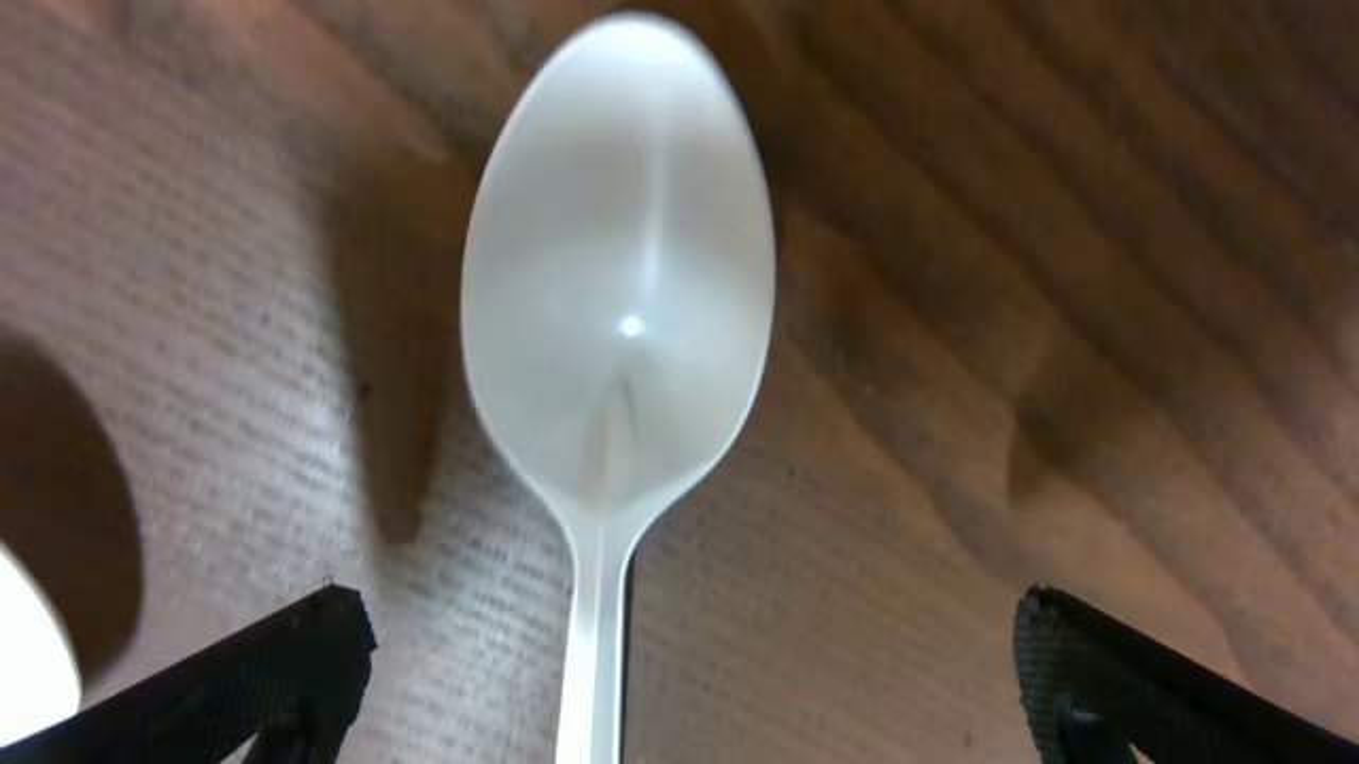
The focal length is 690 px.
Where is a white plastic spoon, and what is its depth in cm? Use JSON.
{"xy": [621, 234], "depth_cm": 8.3}
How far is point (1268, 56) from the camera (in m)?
0.088
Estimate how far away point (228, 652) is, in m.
0.072
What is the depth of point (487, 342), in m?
0.086
